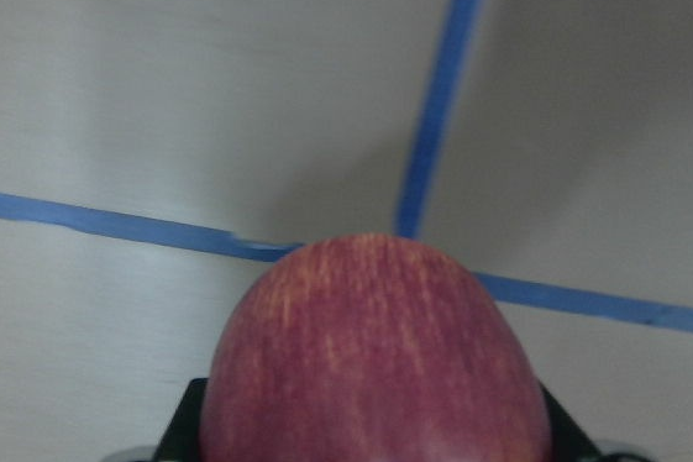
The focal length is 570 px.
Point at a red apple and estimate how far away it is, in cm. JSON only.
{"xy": [368, 365], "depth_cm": 10.9}
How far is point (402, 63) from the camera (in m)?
0.19
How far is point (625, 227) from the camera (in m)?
0.21
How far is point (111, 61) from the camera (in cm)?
19.5
